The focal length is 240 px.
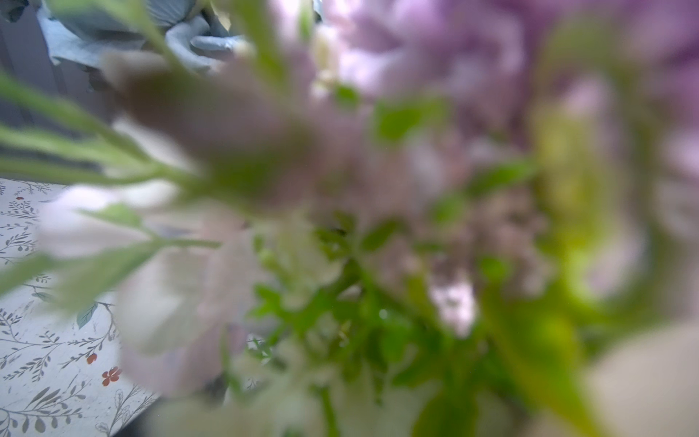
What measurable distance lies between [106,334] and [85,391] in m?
0.059

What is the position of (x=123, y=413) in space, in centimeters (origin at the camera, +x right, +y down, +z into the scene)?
(-22.7, 18.2, 24.4)

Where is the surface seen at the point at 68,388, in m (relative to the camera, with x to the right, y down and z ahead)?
(-0.284, 0.160, 0.246)

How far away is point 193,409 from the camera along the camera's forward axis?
0.075m

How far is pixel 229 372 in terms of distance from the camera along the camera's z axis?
3.13 inches

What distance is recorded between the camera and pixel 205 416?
0.087 m

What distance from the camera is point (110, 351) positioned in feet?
0.911

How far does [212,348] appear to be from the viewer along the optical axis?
0.245ft

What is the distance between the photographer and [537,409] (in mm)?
62

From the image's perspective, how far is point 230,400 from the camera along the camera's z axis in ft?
0.261

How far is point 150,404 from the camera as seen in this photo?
258 millimetres

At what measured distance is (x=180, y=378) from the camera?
7.2 centimetres

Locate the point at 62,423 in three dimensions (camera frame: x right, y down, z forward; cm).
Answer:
(-26.8, 17.8, 22.7)
